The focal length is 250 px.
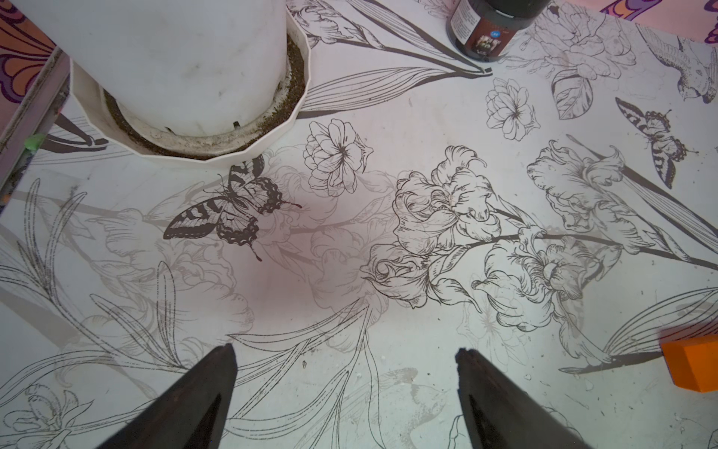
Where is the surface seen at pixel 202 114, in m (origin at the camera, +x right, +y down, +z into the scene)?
(-0.096, -0.065, 0.166)

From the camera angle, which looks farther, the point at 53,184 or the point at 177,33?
the point at 53,184

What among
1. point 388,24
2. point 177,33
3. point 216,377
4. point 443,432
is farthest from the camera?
point 388,24

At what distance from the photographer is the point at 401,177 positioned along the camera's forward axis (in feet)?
0.681

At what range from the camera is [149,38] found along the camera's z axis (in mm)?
114

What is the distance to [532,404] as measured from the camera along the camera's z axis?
0.069m

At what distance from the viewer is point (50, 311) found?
0.151 metres

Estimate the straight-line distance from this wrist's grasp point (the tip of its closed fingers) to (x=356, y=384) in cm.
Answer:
8.4

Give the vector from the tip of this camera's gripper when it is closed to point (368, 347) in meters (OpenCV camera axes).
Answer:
(0.013, 0.030, 0.075)

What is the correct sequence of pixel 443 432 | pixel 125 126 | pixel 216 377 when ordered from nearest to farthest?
1. pixel 216 377
2. pixel 443 432
3. pixel 125 126

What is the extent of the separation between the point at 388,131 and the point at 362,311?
0.140m

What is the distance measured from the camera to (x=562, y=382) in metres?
0.181

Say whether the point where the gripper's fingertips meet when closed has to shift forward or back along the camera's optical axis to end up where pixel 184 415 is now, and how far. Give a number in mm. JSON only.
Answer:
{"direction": "back", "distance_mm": 30}

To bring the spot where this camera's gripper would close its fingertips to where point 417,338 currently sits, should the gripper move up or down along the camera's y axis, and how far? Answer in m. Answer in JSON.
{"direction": "down", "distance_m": 0.027}

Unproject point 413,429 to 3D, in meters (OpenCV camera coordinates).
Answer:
(0.041, 0.125, 0.161)

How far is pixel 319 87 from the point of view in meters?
0.220

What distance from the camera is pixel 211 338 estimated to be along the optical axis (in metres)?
0.159

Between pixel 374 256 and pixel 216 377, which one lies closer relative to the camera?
pixel 216 377

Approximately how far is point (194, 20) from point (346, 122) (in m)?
0.121

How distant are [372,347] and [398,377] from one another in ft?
0.081

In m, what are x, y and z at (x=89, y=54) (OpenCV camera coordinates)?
(-0.125, -0.075, 0.121)

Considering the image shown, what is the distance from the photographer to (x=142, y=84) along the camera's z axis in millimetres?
137

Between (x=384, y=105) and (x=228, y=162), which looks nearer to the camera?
(x=228, y=162)

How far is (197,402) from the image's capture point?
0.231 feet

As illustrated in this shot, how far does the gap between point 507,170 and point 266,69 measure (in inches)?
8.32

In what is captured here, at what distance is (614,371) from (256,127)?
32.1 cm

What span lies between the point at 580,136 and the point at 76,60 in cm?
38.8
